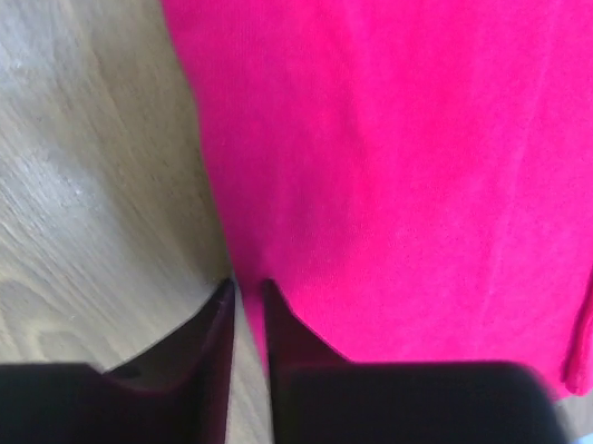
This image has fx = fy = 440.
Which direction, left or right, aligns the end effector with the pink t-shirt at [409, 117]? right
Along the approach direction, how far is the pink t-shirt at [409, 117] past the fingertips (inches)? approximately 1.1 in
